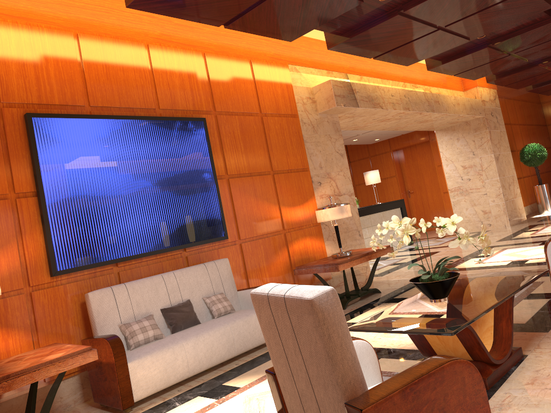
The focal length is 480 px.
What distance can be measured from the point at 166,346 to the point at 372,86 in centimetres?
565

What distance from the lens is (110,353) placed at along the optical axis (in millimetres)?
3664

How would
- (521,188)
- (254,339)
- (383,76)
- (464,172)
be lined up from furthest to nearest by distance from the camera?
(521,188) > (464,172) > (383,76) > (254,339)

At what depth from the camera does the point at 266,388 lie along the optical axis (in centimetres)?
361

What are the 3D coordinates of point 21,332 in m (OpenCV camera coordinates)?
(-2.07, 1.18, 3.88)

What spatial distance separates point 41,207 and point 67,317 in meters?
0.98

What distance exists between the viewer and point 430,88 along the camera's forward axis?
10.6 meters

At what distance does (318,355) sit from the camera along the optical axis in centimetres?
169

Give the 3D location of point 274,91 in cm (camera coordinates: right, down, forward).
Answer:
(-2, -135, 670)

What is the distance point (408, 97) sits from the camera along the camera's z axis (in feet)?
29.3

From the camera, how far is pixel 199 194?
5361mm

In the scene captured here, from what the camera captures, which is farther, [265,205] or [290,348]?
[265,205]

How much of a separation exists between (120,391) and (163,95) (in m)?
3.09

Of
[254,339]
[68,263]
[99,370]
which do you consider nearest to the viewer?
[99,370]

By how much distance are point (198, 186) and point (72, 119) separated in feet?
4.95

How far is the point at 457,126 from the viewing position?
12119 mm

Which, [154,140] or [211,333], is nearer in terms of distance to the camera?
[211,333]

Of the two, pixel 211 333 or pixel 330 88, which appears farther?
pixel 330 88

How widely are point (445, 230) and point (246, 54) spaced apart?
4276mm

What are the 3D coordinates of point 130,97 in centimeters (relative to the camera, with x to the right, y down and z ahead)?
(-153, -95, 503)

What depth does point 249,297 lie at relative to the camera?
5020mm

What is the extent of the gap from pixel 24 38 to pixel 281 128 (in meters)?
3.35

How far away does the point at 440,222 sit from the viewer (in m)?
3.24
